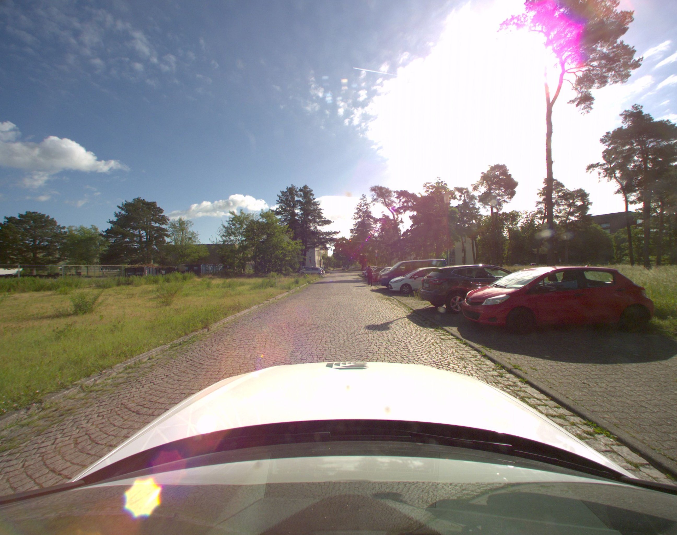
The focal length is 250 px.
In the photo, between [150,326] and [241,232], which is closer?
[150,326]

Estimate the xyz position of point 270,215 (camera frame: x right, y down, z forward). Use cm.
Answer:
(-1086, -740, 3795)

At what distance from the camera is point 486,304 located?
599 cm

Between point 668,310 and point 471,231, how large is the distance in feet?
229

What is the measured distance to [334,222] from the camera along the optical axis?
204 feet

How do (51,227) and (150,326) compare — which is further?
(51,227)

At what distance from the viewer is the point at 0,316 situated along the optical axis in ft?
27.2

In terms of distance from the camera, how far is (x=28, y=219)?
209 feet

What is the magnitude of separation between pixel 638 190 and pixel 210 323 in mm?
54845

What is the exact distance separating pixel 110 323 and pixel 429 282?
31.9ft

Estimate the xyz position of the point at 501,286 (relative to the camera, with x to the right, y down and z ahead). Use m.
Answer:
(3.99, 0.51, 6.38)

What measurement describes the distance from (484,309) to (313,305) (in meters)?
6.08

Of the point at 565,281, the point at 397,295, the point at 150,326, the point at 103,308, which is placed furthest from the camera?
the point at 397,295

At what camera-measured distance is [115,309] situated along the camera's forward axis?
978 centimetres

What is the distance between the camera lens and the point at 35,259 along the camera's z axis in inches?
2491

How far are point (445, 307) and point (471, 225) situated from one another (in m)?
73.2

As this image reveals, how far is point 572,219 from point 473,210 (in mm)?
19714

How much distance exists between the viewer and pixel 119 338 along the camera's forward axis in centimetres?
508

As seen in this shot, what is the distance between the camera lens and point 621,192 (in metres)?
36.6

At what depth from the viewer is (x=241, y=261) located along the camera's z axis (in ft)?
128

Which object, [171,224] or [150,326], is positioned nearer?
[150,326]

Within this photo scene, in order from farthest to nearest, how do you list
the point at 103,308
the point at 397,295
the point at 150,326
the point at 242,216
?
the point at 242,216 → the point at 397,295 → the point at 103,308 → the point at 150,326

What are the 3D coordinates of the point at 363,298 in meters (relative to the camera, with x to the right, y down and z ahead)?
(0.99, 1.54, 12.09)
